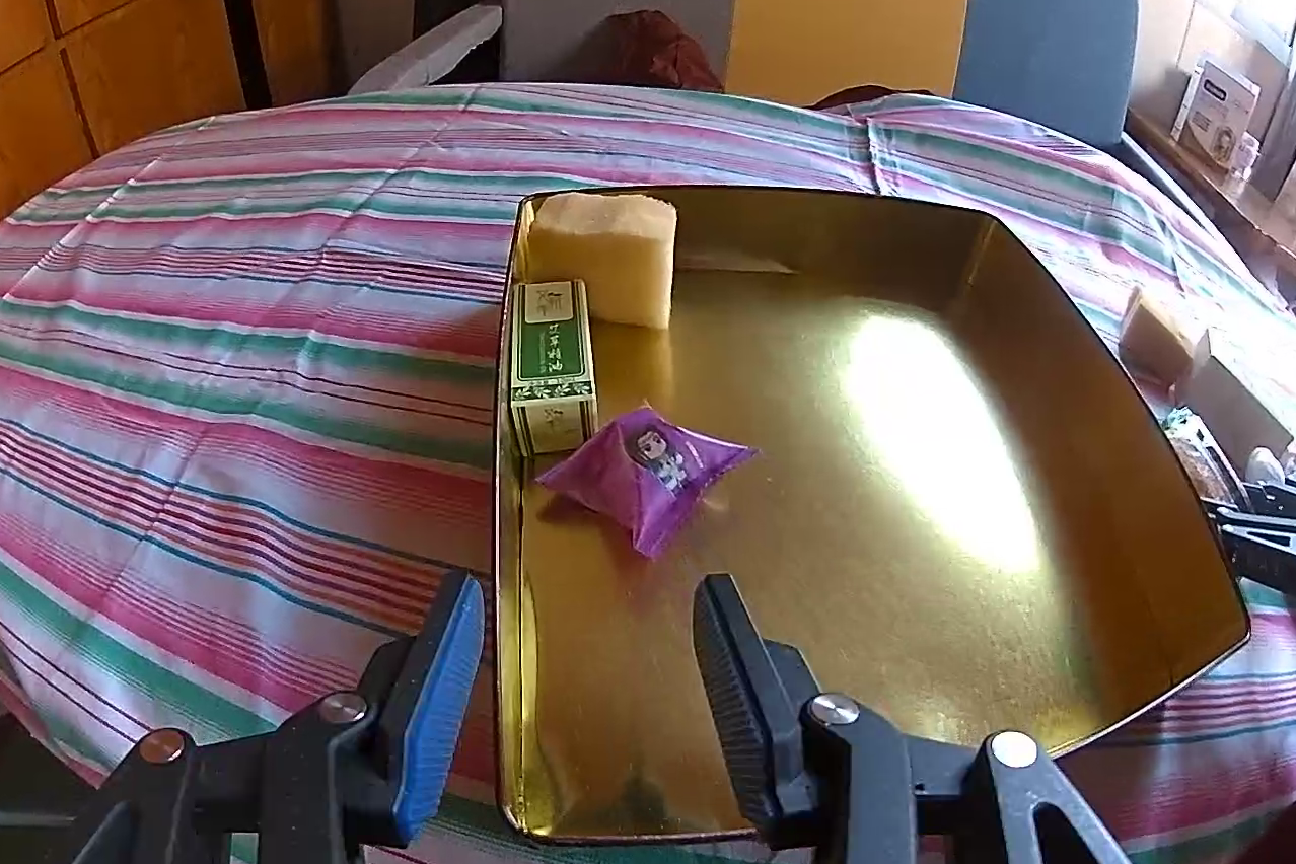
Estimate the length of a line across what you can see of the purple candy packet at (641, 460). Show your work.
True span ≈ 4.0 cm
Edges: (605, 426), (694, 510)
Apparent span = sqrt((694 - 605)^2 + (510 - 426)^2) = 122 px
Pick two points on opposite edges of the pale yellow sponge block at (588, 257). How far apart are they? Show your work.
True span ≈ 6.7 cm
Edges: (518, 253), (674, 263)
Apparent span = sqrt((674 - 518)^2 + (263 - 253)^2) = 156 px
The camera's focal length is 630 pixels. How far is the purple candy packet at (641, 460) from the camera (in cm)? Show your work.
Distance from the camera = focal length * true span / apparent span = 630 * 4.0 / 122 = 20.7 cm
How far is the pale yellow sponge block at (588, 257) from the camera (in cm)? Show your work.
Distance from the camera = focal length * true span / apparent span = 630 * 6.7 / 156 = 27.1 cm
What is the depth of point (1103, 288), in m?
0.36
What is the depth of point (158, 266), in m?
0.35
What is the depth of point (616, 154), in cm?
42.1
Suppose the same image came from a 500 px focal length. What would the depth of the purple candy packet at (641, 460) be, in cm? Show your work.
Distance from the camera = focal length * true span / apparent span = 500 * 4.0 / 122 = 16.4 cm
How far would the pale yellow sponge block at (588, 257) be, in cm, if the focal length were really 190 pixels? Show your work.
Distance from the camera = focal length * true span / apparent span = 190 * 6.7 / 156 = 8.2 cm
